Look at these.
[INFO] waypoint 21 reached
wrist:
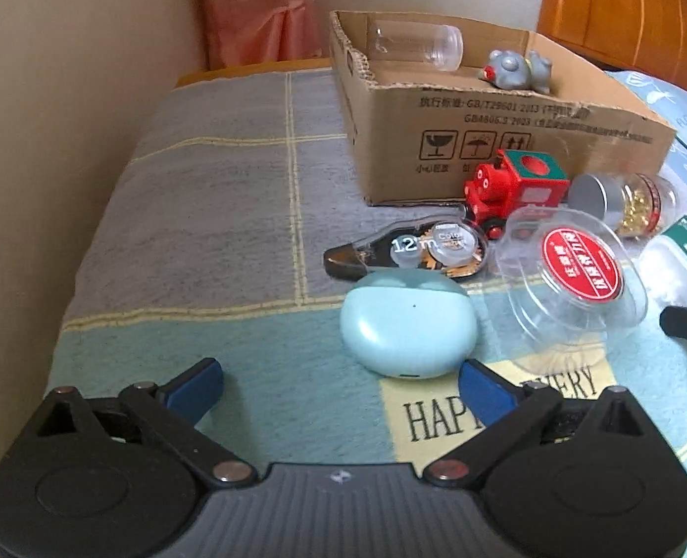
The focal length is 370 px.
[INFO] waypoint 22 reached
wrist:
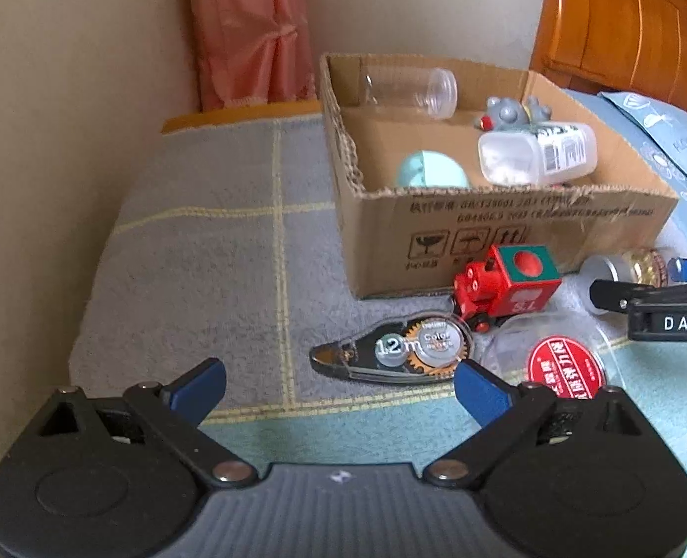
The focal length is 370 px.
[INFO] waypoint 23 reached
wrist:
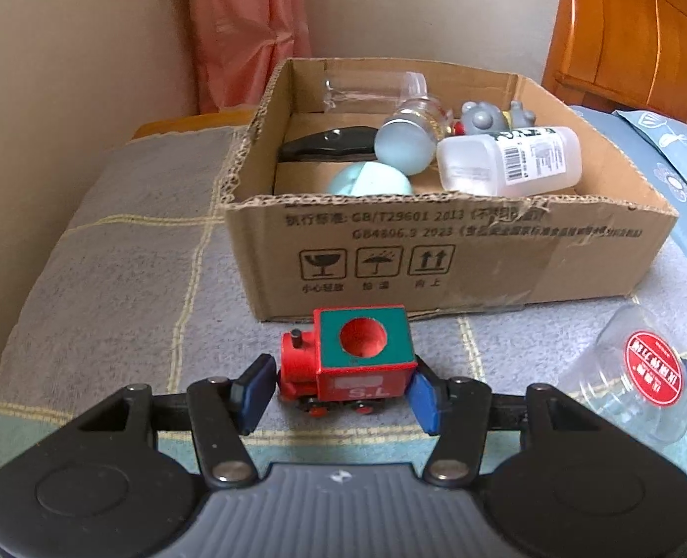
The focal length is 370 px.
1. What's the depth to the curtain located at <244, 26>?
Roughly 0.535 m
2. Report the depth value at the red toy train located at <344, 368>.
Roughly 0.117 m
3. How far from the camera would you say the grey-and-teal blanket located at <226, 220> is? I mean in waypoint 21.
Roughly 0.200 m
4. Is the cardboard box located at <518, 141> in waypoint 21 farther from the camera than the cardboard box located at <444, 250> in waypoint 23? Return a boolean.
True
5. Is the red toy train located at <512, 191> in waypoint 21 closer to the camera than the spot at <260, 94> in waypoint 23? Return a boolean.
True
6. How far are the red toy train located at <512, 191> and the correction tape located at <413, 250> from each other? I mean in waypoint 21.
Roughly 0.059 m
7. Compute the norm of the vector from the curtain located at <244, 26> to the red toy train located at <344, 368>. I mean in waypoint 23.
Roughly 0.662 m
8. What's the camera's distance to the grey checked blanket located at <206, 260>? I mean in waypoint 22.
Roughly 0.223 m
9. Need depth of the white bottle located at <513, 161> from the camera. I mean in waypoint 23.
Roughly 0.183 m
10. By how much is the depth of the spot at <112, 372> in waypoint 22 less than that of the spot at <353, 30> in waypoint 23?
0.641 m
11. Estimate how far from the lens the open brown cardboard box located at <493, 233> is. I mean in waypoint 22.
Roughly 0.180 m
